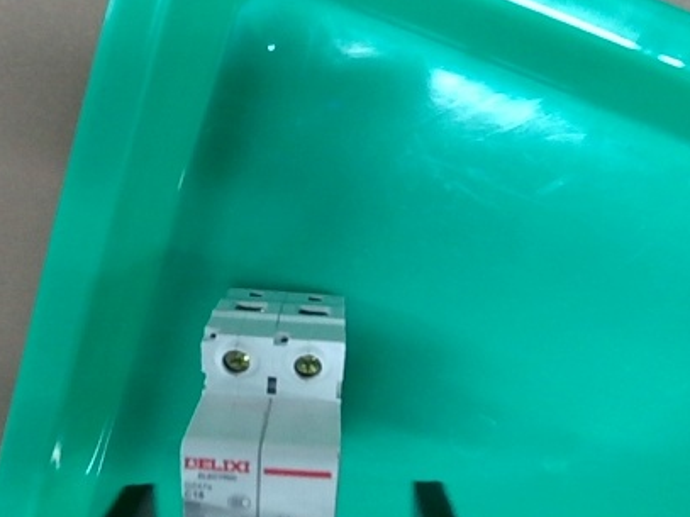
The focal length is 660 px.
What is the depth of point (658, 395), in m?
0.204
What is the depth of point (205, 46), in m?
0.176
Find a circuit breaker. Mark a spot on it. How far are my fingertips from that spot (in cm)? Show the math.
Where the fingertips would meet: pixel (283, 511), depth: about 16.4 cm
Circuit breaker: pixel (267, 456), depth: about 14.2 cm
Forward = object depth - fingertip depth = 14.2 - 16.4 = -2.2 cm
Right of the fingertips: about -0.2 cm
Down from the fingertips: about -2.0 cm
Total distance = sqrt(forward^2 + right^2 + down^2) = sqrt((-2.2)^2 + (-0.2)^2 + (-2.0)^2) = 3.0 cm
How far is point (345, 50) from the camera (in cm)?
17.8
